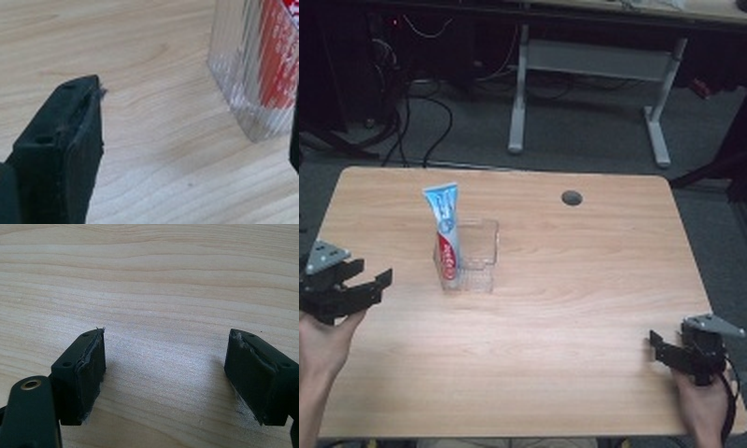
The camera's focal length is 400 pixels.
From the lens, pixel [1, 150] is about 10 inches away.
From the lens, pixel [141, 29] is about 13 inches away.
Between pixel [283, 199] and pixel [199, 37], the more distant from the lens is pixel [199, 37].
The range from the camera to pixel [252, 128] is 10 inches.
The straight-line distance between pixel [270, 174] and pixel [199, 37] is 5 inches.
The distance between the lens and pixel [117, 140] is 10 inches.
